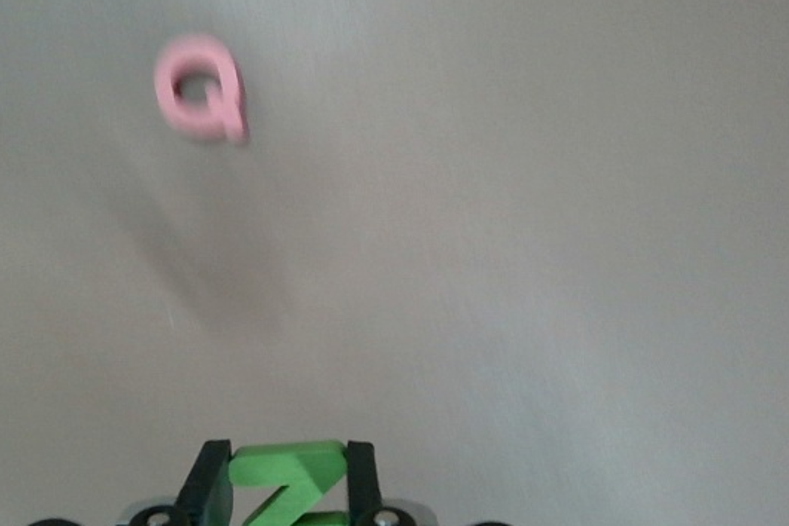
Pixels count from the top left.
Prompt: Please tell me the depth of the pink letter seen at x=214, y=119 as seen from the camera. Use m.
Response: 0.217 m

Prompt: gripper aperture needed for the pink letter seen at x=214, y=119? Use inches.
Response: 1.3 in

